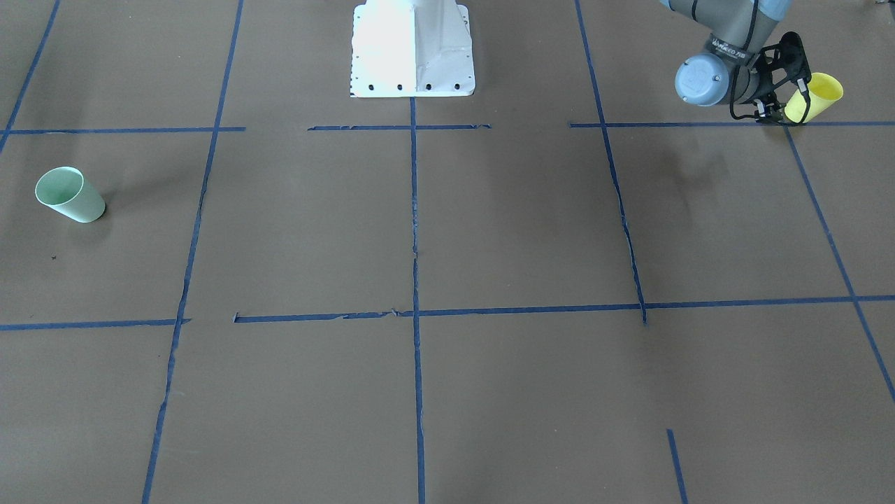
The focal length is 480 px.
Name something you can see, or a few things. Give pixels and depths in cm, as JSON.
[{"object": "green plastic cup", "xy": [64, 190], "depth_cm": 85.1}]
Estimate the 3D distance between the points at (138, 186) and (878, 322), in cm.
138.3
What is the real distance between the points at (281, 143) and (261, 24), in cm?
33.6
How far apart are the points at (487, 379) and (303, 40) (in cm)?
83.9
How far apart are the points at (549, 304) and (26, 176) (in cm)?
100.1
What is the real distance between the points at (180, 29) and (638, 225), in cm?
107.4
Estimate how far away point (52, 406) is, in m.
0.75
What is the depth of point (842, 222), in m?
0.96
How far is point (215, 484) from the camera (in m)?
0.72
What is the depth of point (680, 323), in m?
0.85
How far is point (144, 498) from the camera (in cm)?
70.4
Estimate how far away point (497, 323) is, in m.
0.84
